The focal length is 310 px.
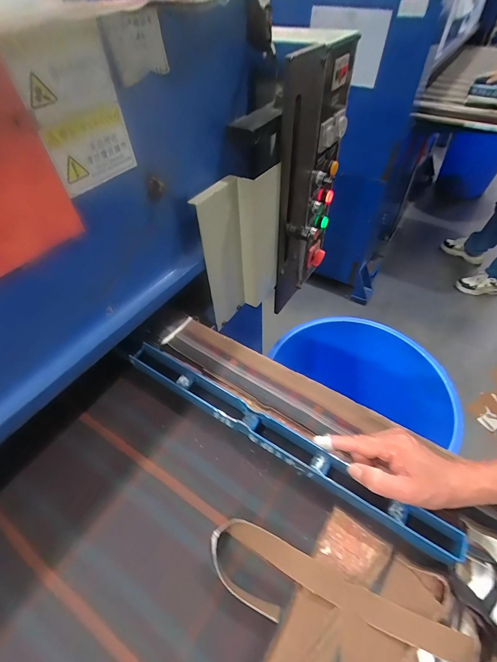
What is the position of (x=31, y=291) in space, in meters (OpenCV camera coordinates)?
(-0.237, -0.043, 0.339)

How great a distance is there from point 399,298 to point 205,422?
1787 mm

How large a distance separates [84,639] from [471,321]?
7.229 ft

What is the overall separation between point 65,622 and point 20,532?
0.350 ft

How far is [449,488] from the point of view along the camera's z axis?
1.074 feet

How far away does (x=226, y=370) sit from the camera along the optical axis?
485 mm

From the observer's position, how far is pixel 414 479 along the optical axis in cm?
32.7

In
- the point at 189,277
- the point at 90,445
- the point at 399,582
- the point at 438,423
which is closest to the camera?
the point at 399,582

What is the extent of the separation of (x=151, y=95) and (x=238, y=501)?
18.96 inches

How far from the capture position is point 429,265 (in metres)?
1.934

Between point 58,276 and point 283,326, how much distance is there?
1.624 metres

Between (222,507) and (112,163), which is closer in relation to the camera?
(112,163)

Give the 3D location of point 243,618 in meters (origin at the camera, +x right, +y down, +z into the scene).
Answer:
(-0.005, 0.278, 0.300)

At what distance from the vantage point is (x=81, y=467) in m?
0.392

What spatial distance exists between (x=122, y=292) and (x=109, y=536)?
0.944ft

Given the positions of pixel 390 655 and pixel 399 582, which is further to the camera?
pixel 399 582

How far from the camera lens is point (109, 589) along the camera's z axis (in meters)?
0.316

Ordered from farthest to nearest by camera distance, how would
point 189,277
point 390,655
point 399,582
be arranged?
point 189,277
point 399,582
point 390,655

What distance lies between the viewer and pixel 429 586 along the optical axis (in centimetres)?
32.3

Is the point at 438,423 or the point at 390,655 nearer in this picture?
the point at 390,655

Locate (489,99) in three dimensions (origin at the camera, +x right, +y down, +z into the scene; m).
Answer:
(0.713, -0.684, 0.919)

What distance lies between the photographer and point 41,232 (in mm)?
303

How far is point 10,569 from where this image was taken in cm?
32.7
